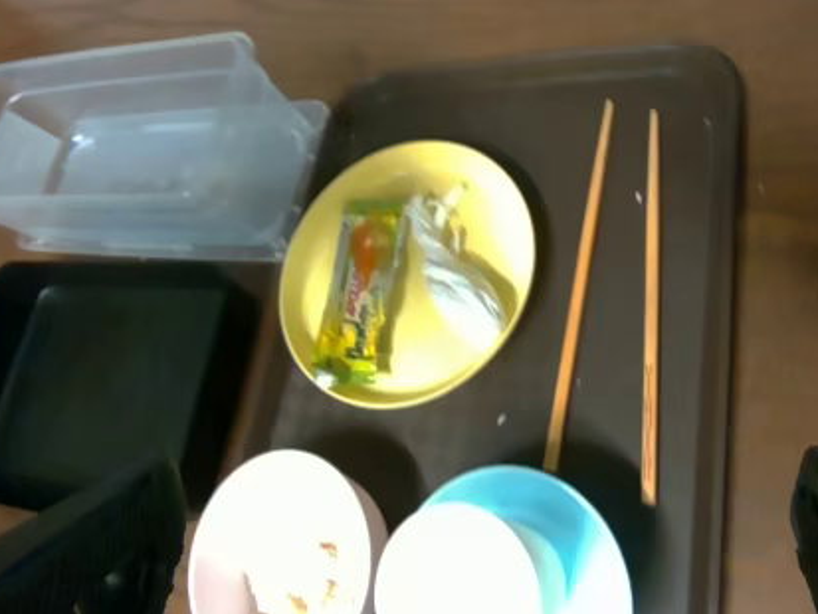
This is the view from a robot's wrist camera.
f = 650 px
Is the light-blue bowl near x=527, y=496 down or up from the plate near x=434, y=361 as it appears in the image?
down
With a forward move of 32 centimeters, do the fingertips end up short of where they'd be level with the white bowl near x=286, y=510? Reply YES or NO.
NO
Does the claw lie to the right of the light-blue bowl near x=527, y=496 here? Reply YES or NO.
NO
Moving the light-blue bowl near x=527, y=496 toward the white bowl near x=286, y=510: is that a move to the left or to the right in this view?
left
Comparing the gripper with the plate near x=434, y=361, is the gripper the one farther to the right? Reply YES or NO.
YES
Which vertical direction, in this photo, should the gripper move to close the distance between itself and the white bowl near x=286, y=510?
down
